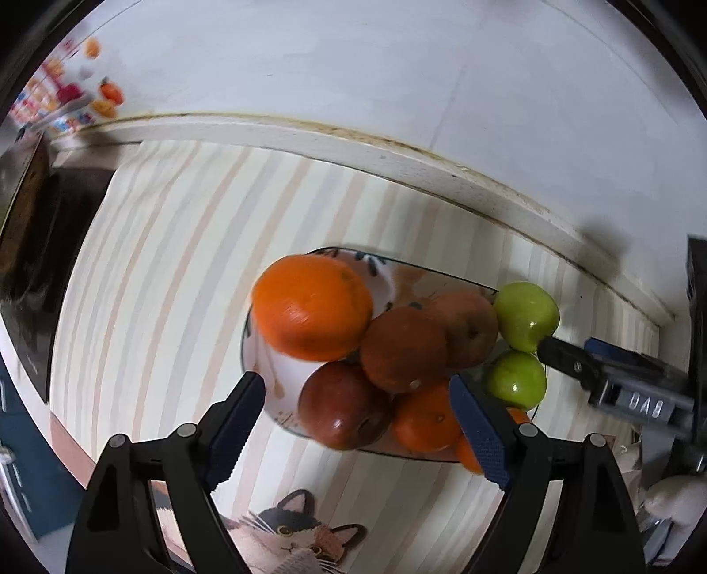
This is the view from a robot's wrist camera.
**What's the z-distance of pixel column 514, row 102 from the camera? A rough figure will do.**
13 cm

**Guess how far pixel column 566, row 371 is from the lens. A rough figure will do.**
12 cm

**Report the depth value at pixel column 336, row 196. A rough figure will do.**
25 cm

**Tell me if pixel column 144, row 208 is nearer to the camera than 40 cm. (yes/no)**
yes

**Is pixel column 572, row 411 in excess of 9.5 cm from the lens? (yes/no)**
yes

